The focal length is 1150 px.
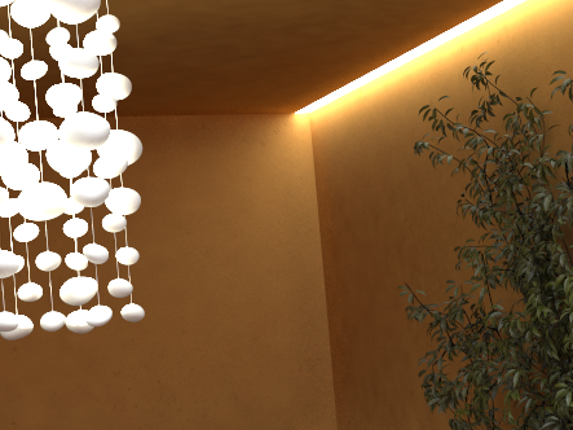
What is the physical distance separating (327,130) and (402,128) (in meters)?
1.36

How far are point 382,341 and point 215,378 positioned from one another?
4.69 ft

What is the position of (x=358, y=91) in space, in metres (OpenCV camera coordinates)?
(0.52, -0.89, 8.28)

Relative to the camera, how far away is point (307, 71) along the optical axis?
24.9 ft

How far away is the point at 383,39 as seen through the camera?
6.78 metres

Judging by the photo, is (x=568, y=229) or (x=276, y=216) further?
(x=276, y=216)

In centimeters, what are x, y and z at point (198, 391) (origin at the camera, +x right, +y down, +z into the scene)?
(-66, 134, 873)

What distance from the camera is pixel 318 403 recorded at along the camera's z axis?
9.03 metres

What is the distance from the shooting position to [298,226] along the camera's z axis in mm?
9124

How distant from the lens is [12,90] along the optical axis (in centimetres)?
398

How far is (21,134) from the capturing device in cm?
367

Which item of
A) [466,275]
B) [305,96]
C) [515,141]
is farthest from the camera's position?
[305,96]

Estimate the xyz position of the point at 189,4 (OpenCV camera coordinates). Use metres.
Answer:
(-0.47, -1.03, 5.68)

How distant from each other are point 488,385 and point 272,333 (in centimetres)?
347

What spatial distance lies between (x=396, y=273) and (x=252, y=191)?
5.47ft

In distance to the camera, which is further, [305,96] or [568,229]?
[305,96]

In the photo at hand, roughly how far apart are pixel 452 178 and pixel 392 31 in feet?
3.29

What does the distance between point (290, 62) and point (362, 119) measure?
45.5 inches

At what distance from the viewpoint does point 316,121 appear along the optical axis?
9.11m

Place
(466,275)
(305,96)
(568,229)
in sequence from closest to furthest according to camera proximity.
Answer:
(568,229) → (466,275) → (305,96)

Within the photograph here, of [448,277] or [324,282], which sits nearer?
[448,277]

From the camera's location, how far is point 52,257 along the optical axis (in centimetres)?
365

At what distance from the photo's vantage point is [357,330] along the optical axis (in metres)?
8.56
